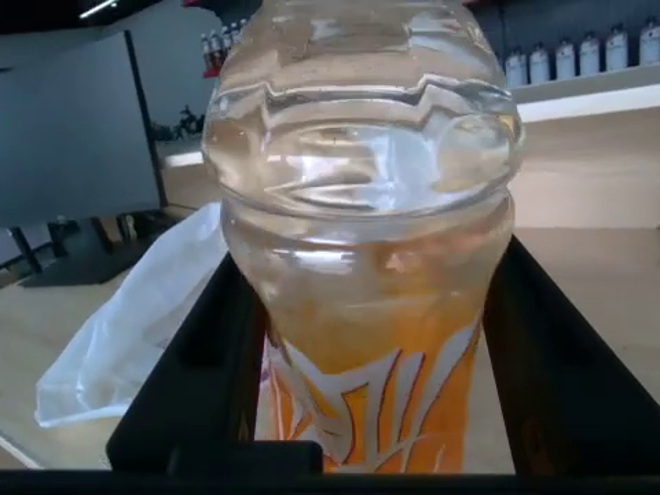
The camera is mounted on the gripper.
<question>What is the distance between the camera and the bag at (121, 359) (inches)?</question>
<answer>19.7 inches.</answer>
<question>Compare pixel (139, 359) with pixel (487, 442): which one is closer to the camera?</question>
<answer>Pixel (487, 442).</answer>
<question>Please estimate how far pixel (4, 238) lies from the bag at (121, 359). (Unit: inches)</question>
<answer>35.4 inches.</answer>
